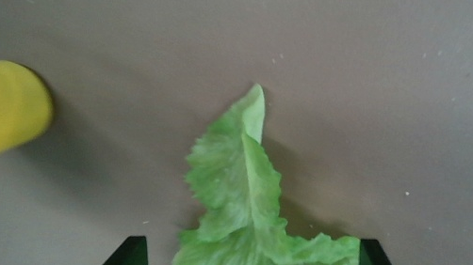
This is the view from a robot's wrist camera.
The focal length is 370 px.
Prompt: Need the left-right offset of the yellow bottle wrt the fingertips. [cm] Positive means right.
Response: -12.3

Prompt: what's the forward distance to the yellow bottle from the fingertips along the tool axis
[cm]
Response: 2.7

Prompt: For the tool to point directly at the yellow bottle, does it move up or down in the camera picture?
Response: up

